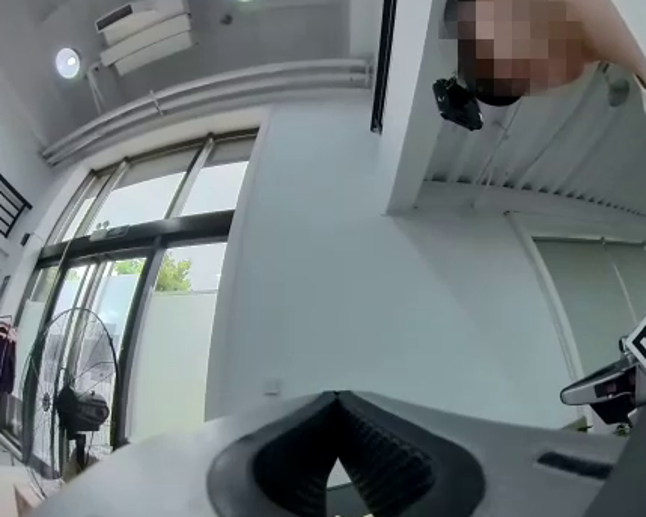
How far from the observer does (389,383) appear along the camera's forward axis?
106.0 cm

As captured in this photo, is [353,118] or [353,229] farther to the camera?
[353,118]

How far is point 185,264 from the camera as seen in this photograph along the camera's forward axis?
1.98 metres

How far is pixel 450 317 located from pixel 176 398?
1988mm

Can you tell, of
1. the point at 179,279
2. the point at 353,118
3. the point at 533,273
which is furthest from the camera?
the point at 353,118

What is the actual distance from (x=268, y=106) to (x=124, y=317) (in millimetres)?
3172

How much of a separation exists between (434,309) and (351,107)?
9.196 ft

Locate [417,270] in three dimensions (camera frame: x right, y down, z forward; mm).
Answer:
(625, 73, 1422)

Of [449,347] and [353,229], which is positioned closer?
[449,347]

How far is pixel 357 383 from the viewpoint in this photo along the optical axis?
1.07m

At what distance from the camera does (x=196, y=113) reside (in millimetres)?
2964

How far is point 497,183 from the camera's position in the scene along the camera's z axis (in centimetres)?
172.0

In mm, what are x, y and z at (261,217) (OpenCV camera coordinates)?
(-477, -319, 1731)

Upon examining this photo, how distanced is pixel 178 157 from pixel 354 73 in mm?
2873

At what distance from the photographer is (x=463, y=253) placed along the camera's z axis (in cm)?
148.6

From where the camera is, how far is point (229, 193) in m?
2.50

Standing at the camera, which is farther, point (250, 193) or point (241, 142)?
point (241, 142)

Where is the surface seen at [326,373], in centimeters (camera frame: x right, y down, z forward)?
(1.2, 60.7, 111.1)

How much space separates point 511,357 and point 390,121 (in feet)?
5.62

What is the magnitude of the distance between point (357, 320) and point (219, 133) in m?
3.56

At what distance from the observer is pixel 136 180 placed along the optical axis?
2924 mm

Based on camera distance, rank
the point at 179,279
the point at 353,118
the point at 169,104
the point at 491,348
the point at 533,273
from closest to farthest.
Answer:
the point at 491,348, the point at 533,273, the point at 179,279, the point at 353,118, the point at 169,104

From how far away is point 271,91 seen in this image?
9.633ft
